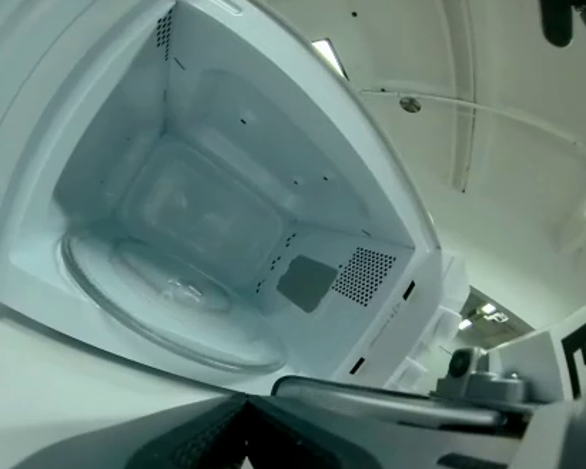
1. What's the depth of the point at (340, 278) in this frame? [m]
0.273
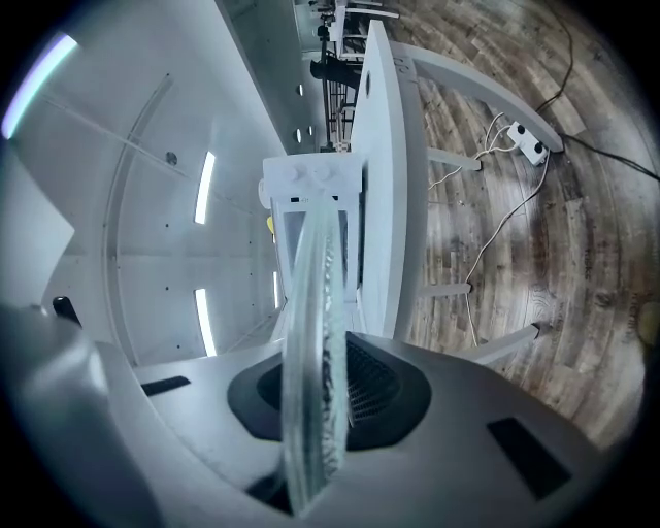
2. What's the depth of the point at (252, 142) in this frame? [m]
3.150
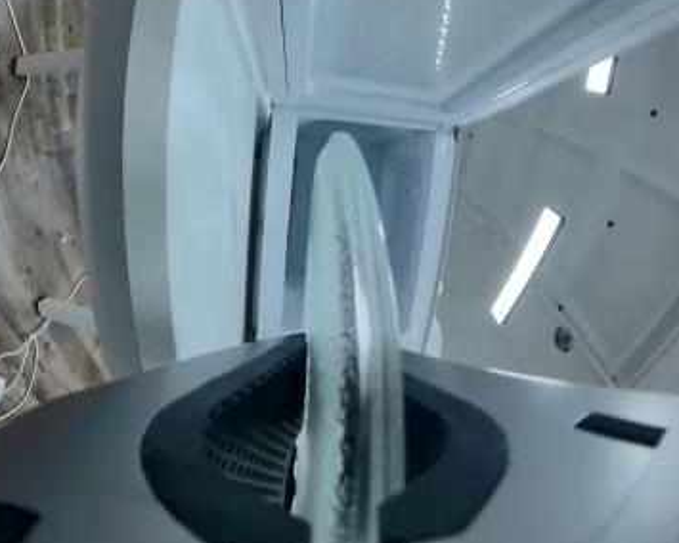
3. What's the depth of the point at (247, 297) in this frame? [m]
0.391
